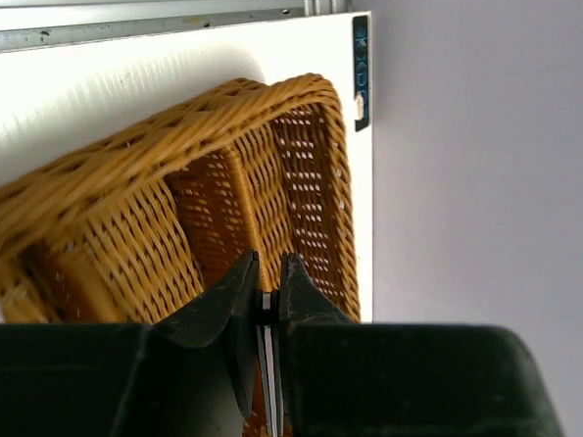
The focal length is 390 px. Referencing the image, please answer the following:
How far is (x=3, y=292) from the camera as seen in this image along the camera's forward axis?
165mm

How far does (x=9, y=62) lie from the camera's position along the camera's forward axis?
158 mm

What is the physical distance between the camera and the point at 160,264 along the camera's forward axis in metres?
0.23

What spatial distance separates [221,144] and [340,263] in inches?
6.80

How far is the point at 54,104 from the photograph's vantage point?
175 mm

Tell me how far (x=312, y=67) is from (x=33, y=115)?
220 millimetres

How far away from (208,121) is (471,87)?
0.29m

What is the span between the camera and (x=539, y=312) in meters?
0.41

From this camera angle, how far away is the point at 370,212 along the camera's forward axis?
48.1 cm

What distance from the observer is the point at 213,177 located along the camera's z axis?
20.9 centimetres

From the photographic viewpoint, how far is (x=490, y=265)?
425 millimetres

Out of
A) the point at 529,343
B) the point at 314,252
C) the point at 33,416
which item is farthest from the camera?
the point at 529,343

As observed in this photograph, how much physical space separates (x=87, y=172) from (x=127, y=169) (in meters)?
0.01

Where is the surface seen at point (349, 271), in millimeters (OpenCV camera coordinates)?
(49, 45, 329)

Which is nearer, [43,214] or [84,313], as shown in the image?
[43,214]

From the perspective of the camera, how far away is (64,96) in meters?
0.18

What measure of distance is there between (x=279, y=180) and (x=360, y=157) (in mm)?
153

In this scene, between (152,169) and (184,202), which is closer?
(152,169)

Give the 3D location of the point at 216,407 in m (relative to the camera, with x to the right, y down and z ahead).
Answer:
(-0.013, 0.033, 0.067)

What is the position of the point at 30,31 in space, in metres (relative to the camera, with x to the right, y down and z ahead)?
(-0.126, -0.090, 0.181)

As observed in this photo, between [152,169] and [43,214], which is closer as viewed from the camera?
[43,214]

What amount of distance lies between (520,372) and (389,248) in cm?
47.6

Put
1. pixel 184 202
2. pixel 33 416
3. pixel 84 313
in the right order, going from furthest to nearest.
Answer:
pixel 184 202 > pixel 84 313 > pixel 33 416
